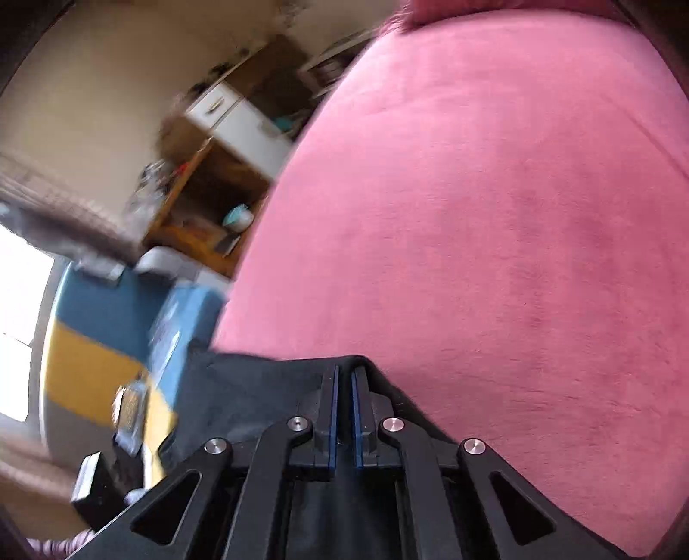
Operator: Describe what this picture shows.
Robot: A black gripper closes on a piece of dark fabric lying against a large pink upholstered surface, with a tilted view of a room behind it that includes wooden furniture, a blue and yellow padded item and a bright window.
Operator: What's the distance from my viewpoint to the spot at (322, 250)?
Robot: Seen from the camera, the spot at (322, 250) lies at a depth of 21.7 centimetres.
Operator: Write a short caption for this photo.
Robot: A gripper pinches black cloth on plush pink upholstery.
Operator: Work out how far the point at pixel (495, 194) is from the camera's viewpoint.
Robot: From where the picture was taken, the point at pixel (495, 194) is about 13.7 centimetres away.
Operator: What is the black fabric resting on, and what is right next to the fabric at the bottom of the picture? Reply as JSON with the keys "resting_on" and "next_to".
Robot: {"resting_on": "large pink cushioned surface", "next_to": "black gripper jaws"}
